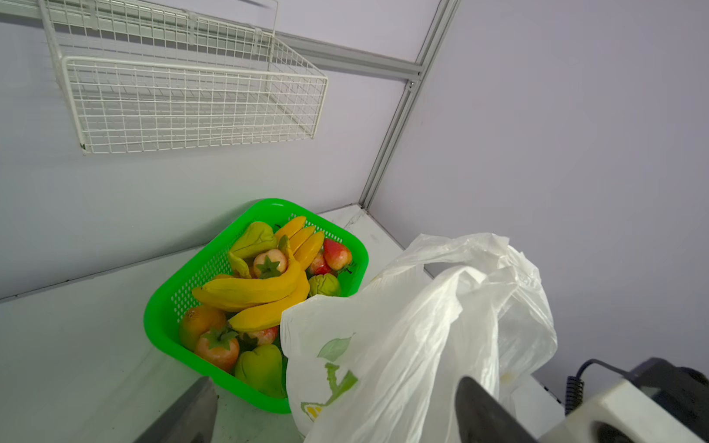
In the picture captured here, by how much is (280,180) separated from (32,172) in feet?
1.330

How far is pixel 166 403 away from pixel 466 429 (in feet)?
1.512

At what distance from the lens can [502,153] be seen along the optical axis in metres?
0.688

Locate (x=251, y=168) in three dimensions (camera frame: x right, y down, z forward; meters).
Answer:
(-0.216, -0.103, 0.602)

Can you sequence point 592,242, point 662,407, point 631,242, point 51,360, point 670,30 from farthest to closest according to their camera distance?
1. point 592,242
2. point 631,242
3. point 670,30
4. point 51,360
5. point 662,407

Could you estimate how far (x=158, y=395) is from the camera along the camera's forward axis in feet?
1.297

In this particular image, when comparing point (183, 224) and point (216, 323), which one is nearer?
point (216, 323)

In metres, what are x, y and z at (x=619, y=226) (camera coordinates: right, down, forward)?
(0.495, 0.009, 0.579)

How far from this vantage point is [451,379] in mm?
154

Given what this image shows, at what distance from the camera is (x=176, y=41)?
1.188ft

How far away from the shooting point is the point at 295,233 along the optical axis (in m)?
0.618

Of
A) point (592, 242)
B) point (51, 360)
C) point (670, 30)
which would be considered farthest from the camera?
point (592, 242)

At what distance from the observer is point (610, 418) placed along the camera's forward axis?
0.395 ft

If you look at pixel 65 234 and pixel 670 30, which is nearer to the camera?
pixel 65 234

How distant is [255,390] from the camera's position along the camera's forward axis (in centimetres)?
39.8

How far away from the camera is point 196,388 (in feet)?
0.271

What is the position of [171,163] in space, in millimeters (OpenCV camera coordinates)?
(-312, -92, 485)

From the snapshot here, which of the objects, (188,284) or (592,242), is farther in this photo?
(592,242)

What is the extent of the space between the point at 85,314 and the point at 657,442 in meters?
0.623

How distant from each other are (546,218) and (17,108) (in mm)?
879

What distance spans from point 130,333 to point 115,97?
1.063ft

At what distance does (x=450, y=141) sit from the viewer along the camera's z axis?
761 millimetres

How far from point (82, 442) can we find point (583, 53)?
0.949 meters
